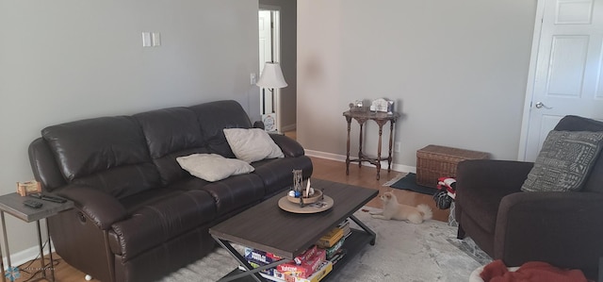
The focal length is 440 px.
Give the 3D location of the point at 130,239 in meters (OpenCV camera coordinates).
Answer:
(-0.94, 0.54, 2.41)

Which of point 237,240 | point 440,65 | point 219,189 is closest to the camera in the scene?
point 237,240

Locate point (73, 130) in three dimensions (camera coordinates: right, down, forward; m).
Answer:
(-1.51, -0.07, 2.89)

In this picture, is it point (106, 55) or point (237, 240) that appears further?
point (106, 55)

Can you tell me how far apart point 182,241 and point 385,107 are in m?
2.97

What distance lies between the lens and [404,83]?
4.97m

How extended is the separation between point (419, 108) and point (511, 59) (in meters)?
1.06

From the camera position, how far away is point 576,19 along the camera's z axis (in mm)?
3879

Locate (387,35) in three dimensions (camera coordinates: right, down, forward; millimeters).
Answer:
(986, -1207, 4980)

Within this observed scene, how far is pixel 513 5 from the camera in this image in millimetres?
4223

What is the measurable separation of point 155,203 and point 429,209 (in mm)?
2174

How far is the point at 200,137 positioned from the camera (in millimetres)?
3684

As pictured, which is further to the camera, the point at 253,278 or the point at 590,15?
the point at 590,15

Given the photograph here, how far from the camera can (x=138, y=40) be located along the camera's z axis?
11.6ft

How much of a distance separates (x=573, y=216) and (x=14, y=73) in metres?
3.48

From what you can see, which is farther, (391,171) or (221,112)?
(391,171)

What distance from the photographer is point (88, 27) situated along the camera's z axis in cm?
317

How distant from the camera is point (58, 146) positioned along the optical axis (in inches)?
110

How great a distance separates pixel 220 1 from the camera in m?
4.23

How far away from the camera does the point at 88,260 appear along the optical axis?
265 centimetres

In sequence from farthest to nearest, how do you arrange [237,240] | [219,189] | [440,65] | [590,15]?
[440,65] > [590,15] > [219,189] > [237,240]

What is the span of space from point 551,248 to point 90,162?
2875mm

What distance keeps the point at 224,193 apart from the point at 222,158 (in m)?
0.49
